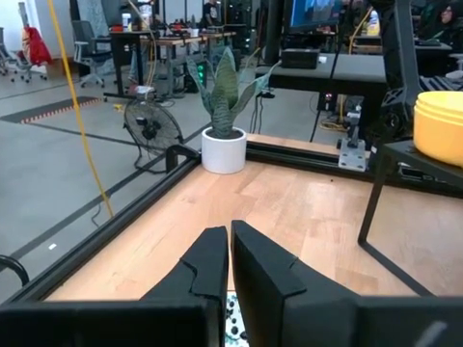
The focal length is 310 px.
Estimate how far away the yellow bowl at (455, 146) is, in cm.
32.5
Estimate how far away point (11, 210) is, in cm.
204.3
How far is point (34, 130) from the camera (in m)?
3.464
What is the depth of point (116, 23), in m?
3.945
